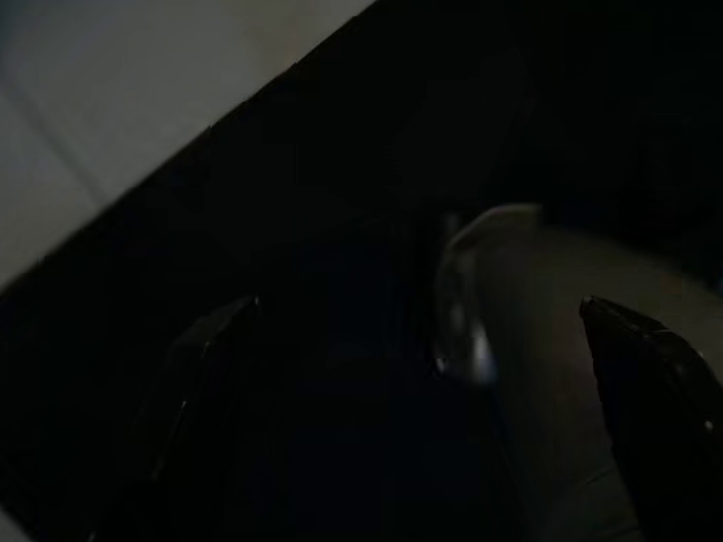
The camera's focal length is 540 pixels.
The point at 222,325 — depth? (in inches)
3.7 inches
Work out how far the point at 141,149 is from the camera's viewpoint. (in inches)
22.6 inches
Need depth of the point at 133,430 from the camera. (in inches)
2.9 inches
Tell me how far into the scene the point at 280,78 sits, measured from the camera. (in inches)
21.6 inches
